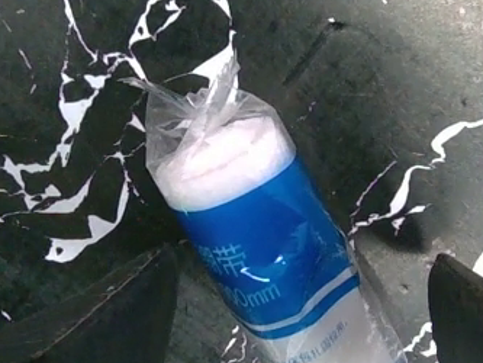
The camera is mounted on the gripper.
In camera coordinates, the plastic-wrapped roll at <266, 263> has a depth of 12 centimeters.
